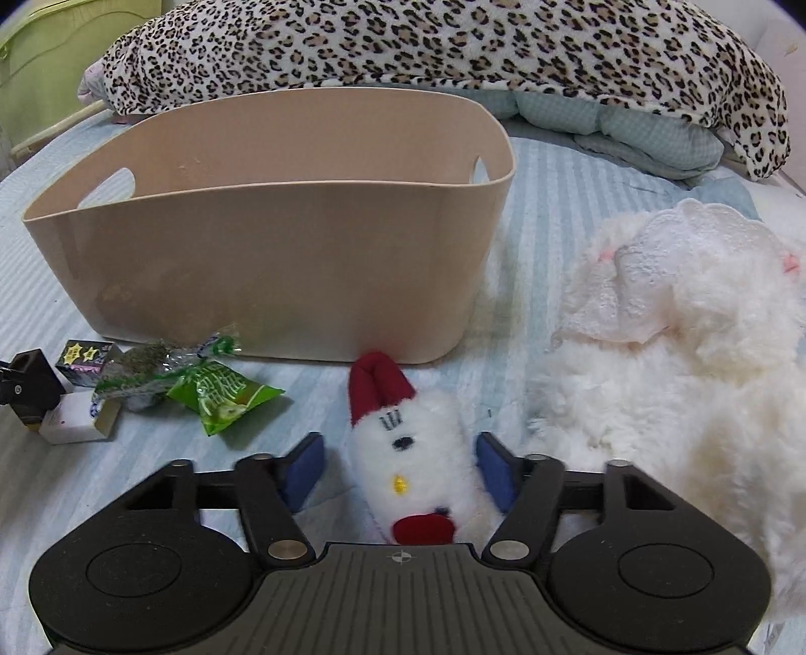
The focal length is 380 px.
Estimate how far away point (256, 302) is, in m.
0.17
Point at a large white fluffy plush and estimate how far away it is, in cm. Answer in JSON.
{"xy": [703, 403], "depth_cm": 9.7}
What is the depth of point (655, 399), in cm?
11.8
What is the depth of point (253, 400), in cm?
17.7
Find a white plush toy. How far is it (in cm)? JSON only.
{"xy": [412, 462], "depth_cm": 13.0}
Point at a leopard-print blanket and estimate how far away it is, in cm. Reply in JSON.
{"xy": [172, 69], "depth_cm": 48.7}
